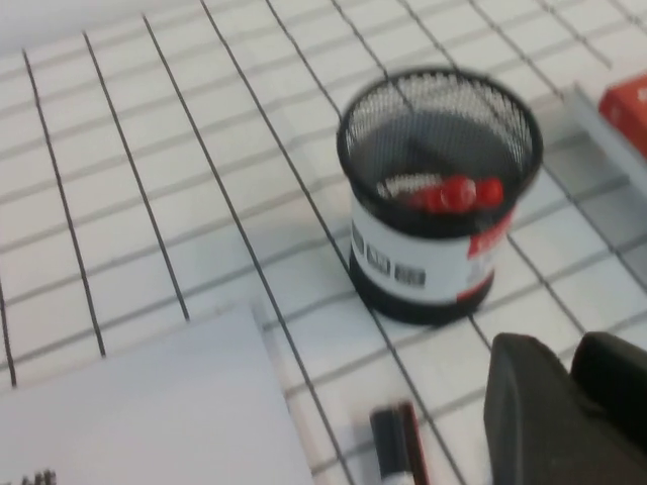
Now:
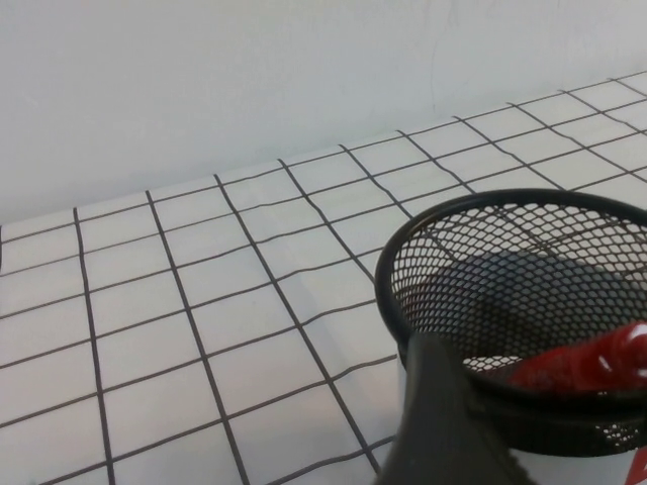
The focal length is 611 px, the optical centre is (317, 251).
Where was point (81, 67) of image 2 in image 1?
out of view
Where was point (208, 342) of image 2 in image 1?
[215, 157]
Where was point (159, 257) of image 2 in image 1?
[165, 82]
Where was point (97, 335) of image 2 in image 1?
[131, 151]
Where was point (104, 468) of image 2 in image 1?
[160, 252]
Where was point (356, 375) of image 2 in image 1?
[325, 191]
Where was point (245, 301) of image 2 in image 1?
[240, 127]
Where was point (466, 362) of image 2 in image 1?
[398, 184]
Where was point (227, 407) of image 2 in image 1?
[237, 210]
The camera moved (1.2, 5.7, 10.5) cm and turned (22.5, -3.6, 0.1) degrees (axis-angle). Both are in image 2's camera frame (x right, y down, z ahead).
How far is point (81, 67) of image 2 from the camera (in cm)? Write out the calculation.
Match in image 1: out of view, so can't triangulate
Depth by eye ≈ 38.3 cm
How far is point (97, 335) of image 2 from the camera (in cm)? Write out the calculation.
Match in image 1: (131, 151)
Lens distortion: small
Without the rotation = (131, 151) rotated by (-22.5, 3.6, -0.1) degrees = (170, 394)
Shift in x = 170 - 97 = 73 px
Pixels from centre = 170 - 317 = -147 px
Depth = (focal length · move right - pixels from centre · move ahead) / shift = (611 · 1.2 - (-147) · 10.5) / 73 = (733.2 - (-1543.5)) / 73 = 2276.7 / 73 = 31.2 cm
